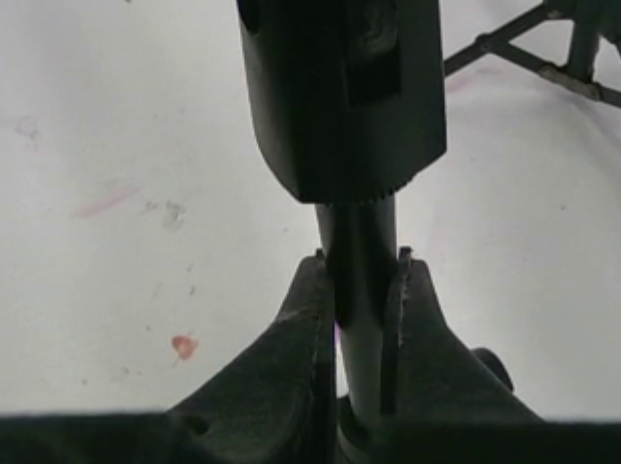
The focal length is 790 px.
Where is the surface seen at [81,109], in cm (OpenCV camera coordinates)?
(-12.9, -7.1, 46.0)

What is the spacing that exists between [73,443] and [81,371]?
1.187 ft

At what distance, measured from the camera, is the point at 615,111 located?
15.94 inches

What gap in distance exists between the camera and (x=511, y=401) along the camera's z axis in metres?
0.084

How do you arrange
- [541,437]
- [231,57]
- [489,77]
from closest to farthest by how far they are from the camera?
[541,437] → [489,77] → [231,57]

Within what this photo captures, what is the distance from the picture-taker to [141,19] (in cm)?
48.9

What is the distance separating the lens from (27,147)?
1.484ft

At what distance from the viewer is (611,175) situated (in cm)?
38.6

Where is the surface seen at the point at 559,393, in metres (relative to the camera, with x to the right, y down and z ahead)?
(0.109, 0.070, 0.338)

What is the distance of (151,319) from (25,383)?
6.2 centimetres

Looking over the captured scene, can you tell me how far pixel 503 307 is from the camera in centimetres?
36.2

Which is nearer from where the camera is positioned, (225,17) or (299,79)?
(299,79)

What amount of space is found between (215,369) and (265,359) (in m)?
0.278

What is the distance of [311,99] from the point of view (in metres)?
0.105

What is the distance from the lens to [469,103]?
1.384 feet

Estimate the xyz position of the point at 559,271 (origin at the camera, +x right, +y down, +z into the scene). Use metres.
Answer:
(0.119, 0.019, 0.366)

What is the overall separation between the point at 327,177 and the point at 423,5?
2.8 centimetres

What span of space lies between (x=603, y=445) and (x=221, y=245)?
37.3 cm

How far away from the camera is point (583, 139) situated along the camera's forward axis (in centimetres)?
39.9

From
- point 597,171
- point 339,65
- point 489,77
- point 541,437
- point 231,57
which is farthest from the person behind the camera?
point 231,57

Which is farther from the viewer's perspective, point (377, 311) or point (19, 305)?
point (19, 305)

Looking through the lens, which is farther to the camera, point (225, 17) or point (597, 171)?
point (225, 17)

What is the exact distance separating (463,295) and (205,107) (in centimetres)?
18.3
